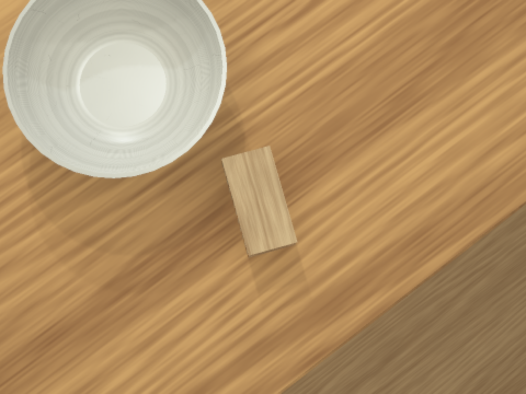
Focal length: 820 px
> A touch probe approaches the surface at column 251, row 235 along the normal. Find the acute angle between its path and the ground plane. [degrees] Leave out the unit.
90
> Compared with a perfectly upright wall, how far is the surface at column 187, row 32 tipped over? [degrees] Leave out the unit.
41
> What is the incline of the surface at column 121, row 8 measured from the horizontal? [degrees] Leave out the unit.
43
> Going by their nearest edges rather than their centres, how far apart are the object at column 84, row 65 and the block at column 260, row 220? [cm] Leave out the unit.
2.5
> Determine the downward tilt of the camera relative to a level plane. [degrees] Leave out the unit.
82
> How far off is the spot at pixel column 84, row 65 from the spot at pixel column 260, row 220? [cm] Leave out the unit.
18.3
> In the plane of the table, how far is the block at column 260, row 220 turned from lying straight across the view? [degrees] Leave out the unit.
74
